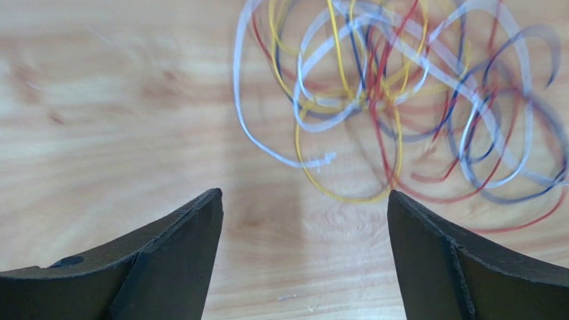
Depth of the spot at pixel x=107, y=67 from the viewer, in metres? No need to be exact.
0.24 metres
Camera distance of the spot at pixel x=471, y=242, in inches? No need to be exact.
3 inches
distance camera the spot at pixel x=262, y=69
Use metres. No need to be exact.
0.25 metres
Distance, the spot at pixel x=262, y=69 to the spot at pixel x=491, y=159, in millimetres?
188 millimetres
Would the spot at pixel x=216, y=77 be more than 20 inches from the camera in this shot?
no
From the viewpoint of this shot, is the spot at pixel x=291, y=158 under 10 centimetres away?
no
